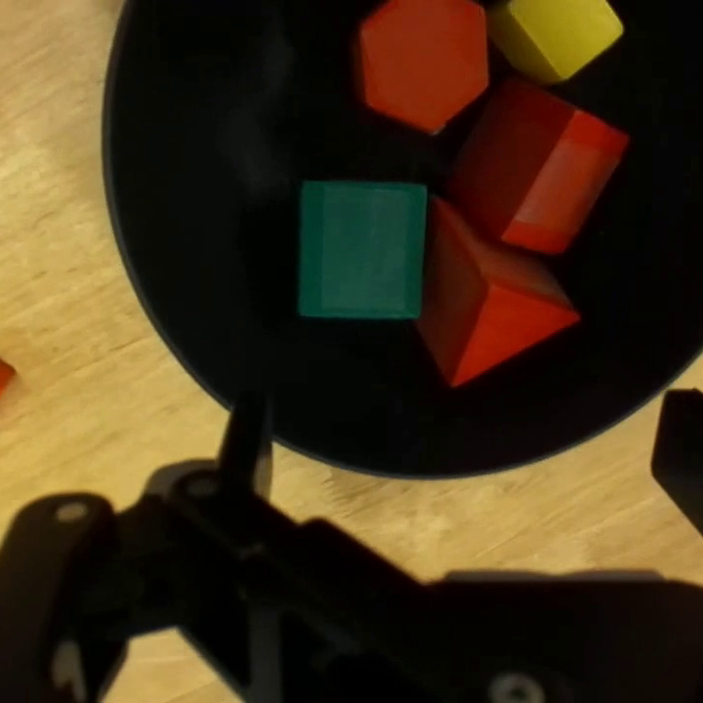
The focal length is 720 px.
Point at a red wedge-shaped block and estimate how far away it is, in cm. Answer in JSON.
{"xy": [496, 304], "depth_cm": 20.2}
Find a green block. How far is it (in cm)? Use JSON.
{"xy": [360, 249], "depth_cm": 21.1}
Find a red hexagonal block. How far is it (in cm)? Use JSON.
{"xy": [423, 62], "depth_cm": 19.4}
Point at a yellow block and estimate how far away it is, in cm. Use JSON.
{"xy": [560, 35], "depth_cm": 19.9}
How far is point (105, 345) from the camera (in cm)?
25.6
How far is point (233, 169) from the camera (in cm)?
22.1
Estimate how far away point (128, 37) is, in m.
0.158
